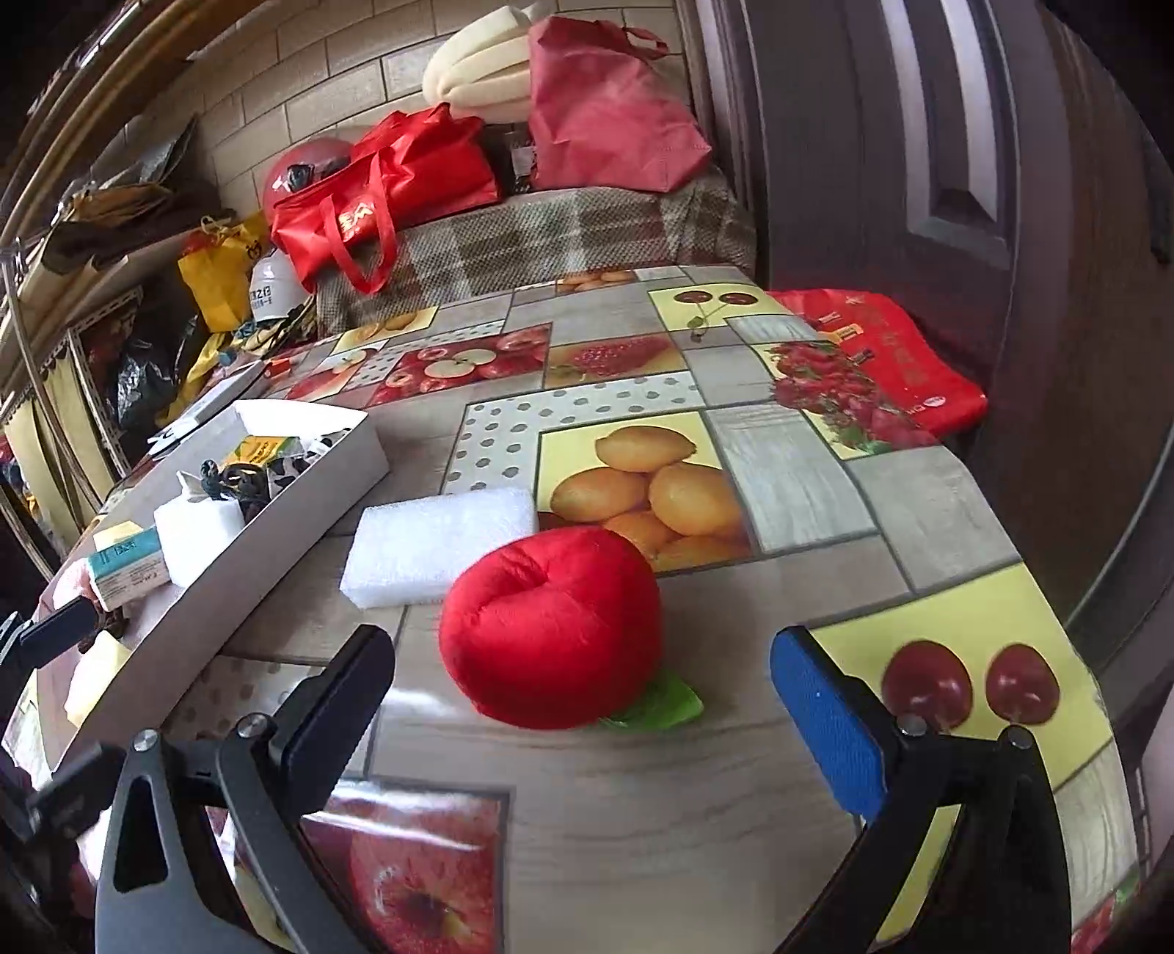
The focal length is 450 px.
Input: What would you say the width of the red plush apple is? Reply in plain English.
Output: Side to side, the width of the red plush apple is about 6.4 cm.
Input: Which one's nearer, the fruit-print tablecloth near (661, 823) or the white foam block? Reply in plain English.
Output: For the fruit-print tablecloth versus the white foam block, closer to the camera is the fruit-print tablecloth.
Input: Give me the depth of the green felt leaf. Reply in plain English.
Output: The estimated depth of the green felt leaf from the camera is 13.0 cm.
Input: What's the depth of the red plush apple in this frame? Reply in plain English.
Output: From where the picture was taken, the red plush apple is about 11.3 cm away.
